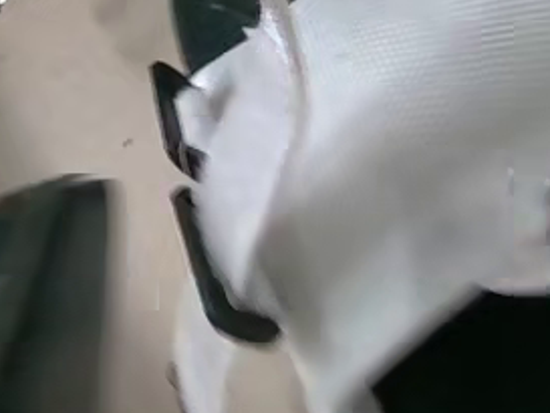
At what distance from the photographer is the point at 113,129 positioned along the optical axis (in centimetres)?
24.3

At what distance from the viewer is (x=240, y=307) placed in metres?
0.149

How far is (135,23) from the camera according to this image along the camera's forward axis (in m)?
0.250

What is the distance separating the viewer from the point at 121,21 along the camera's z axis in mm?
253

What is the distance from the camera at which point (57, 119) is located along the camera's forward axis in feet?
0.840

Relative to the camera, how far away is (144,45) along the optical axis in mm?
246

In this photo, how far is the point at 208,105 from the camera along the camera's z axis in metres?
0.171
